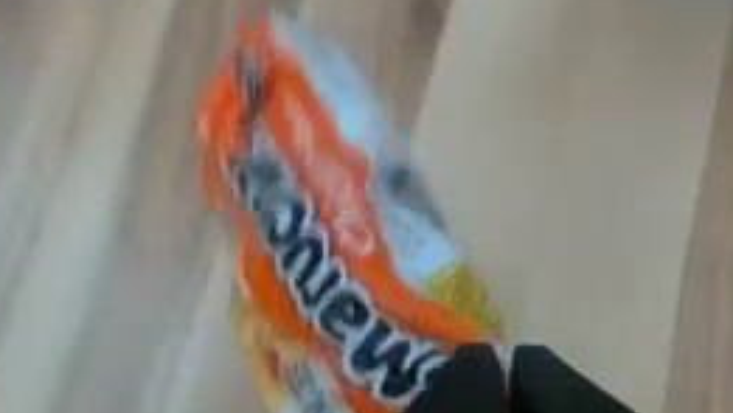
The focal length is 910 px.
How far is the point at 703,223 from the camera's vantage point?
27.2 cm

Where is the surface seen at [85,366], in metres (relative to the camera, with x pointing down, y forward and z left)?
(0.043, 0.249, 0.076)

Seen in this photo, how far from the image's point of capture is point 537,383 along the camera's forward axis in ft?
0.30

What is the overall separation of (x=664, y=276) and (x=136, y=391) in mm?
155

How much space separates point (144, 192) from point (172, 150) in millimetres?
15

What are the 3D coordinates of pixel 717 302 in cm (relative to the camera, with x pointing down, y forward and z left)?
(2.9, 26.6, -10.5)

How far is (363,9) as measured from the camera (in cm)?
28.2

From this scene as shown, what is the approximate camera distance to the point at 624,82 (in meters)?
0.28

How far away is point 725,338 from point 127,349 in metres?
0.17

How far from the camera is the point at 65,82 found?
0.882 ft

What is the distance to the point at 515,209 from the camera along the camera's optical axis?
0.885 feet

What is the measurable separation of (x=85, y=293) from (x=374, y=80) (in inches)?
4.08

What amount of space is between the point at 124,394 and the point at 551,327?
0.12m

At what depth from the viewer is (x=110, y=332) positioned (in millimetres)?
252

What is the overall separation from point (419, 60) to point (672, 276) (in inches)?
3.96

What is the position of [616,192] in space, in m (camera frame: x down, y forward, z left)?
(-0.004, 0.273, -0.076)

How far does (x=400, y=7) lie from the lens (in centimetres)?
28.4

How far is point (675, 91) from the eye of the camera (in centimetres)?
28.2
